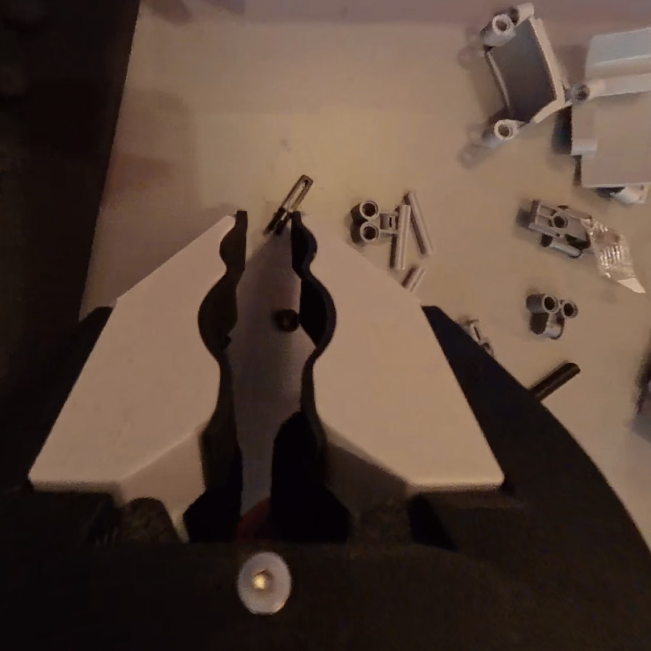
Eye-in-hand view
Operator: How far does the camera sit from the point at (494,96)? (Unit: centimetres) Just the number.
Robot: 18.1
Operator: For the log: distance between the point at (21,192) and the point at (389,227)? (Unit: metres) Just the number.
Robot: 0.114
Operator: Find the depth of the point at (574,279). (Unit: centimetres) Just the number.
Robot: 19.2
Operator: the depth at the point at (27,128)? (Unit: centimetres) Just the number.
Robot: 11.1
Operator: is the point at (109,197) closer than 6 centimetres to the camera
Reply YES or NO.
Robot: NO.
